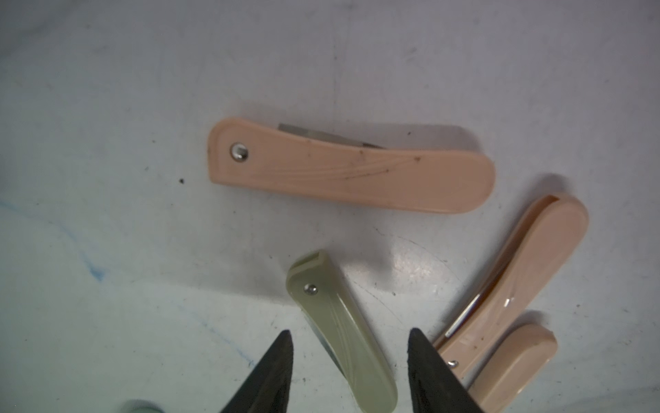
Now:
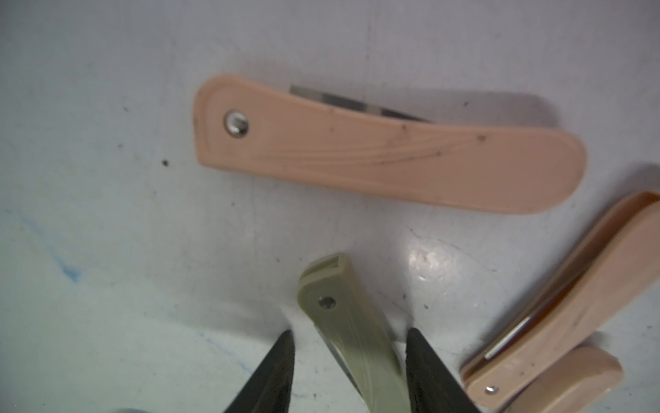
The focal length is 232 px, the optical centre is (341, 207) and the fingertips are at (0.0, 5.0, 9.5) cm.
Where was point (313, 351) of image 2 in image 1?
[301, 337]
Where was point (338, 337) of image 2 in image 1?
[321, 319]
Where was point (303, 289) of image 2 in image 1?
[291, 279]
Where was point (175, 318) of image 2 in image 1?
[183, 311]
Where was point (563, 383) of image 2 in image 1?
[511, 355]
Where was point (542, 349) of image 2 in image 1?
[488, 325]
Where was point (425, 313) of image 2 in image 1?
[393, 299]
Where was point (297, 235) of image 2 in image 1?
[286, 236]
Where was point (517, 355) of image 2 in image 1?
[469, 331]
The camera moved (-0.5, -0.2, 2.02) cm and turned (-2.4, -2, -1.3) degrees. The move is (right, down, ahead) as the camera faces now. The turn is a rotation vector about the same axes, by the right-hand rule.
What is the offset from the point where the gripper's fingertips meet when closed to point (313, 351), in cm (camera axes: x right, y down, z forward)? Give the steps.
Same point in image 1: (301, 337)
Lens distortion: small
Corrected for the turn = (301, 337) rotated by (2.4, 2, 1.3) degrees = (307, 323)
Shift in y = 323 − 351 = -28 px
Pixels from centre = 323 − 207 = 116 px
Depth = (focal length × move down − pixels from centre × move ahead) ÷ shift = (232 × (-0.2) − 116 × 2.02) ÷ (-28) = (-46.4 − 234.32) ÷ (-28) = -280.72 ÷ (-28) = 10.0 cm
Right of the camera ≈ -1.2 cm
Down from the camera ≈ 5.8 cm
From the fingertips = (right, down, depth) − fingertips = (-1.2, 5.8, 10.0) − (0.0, 5.0, 9.5) = (-1.2, 0.8, 0.5) cm
Between the fingers? yes
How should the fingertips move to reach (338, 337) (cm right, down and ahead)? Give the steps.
Same point in image 1: (321, 319)
Lens distortion: small
Corrected for the turn = (321, 319) rotated by (2.4, 2, 1.3) degrees = (327, 307)
Shift in y = 307 − 337 = -30 px
Pixels from centre = 307 − 207 = 100 px
Depth = (focal length × move down − pixels from centre × move ahead) ÷ shift = (232 × (-0.2) − 100 × 2.02) ÷ (-30) = (-46.4 − 202) ÷ (-30) = -248.4 ÷ (-30) = 8.3 cm
Right of the camera ≈ -0.1 cm
Down from the camera ≈ 4.3 cm
From the fingertips = (right, down, depth) − fingertips = (-0.1, 4.3, 8.3) − (0.0, 5.0, 9.5) = (-0.1, -0.7, -1.2) cm
Between the fingers? maybe
